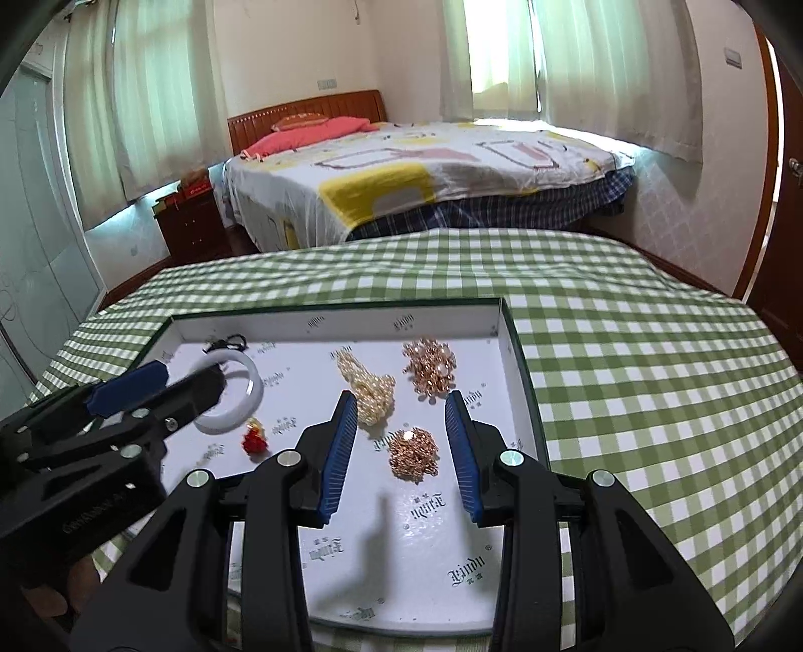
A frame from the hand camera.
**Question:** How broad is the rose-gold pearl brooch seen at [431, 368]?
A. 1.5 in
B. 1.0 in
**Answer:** A. 1.5 in

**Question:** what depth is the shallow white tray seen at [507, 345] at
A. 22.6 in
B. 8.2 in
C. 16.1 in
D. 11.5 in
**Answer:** B. 8.2 in

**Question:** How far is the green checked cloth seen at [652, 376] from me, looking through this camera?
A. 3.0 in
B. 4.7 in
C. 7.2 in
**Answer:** C. 7.2 in

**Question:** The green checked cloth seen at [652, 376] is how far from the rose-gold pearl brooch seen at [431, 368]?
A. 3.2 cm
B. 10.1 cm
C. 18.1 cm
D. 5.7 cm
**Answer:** C. 18.1 cm

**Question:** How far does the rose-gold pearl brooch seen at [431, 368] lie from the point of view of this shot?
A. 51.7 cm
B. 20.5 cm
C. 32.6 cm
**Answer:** B. 20.5 cm

